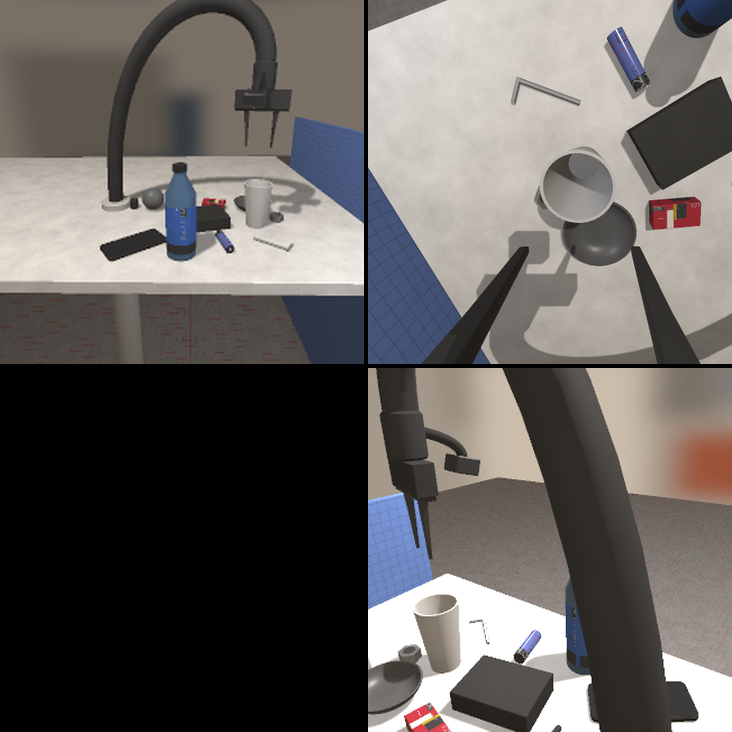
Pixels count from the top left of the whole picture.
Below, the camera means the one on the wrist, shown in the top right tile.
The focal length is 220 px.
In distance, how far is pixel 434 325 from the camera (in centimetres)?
48.6

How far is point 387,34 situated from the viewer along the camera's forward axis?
1.042 ft

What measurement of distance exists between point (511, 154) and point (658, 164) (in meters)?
0.20

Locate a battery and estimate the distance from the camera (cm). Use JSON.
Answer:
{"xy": [628, 59], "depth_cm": 24.5}

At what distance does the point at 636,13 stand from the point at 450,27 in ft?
0.72

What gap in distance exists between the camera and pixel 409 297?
0.46 m

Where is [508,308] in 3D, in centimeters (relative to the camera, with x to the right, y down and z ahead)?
(-6.2, 21.4, 40.4)

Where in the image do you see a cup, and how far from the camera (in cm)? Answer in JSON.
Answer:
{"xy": [578, 185], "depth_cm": 28.9}

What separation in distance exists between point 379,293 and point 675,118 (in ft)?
1.68

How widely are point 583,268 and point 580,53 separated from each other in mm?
309

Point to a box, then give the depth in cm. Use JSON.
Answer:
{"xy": [688, 133], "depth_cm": 24.0}

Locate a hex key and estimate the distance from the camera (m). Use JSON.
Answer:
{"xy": [541, 88], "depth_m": 0.290}

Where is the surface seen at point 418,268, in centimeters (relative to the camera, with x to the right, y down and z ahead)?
(-23.8, 16.4, 49.7)

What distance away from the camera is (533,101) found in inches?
11.89

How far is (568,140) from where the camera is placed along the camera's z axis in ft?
1.00

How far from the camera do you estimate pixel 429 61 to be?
0.32m

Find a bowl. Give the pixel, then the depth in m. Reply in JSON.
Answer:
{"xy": [602, 237], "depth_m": 0.331}

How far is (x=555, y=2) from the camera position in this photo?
0.27 metres

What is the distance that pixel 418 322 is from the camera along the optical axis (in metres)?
0.46

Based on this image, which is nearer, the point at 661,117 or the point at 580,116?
the point at 661,117
